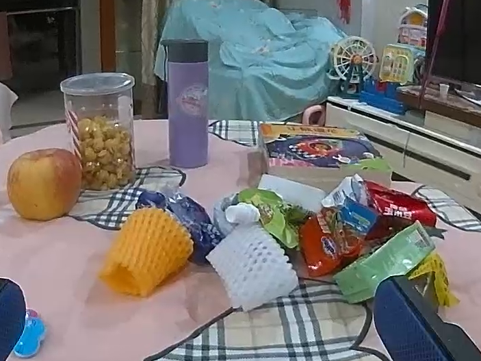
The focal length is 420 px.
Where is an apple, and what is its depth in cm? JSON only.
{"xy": [44, 183], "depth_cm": 46.1}
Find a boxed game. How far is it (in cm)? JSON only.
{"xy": [317, 151], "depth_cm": 59.6}
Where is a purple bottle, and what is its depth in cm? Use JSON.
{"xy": [188, 103], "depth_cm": 63.2}
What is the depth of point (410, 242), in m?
0.337
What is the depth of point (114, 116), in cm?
57.3
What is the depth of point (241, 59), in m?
2.178
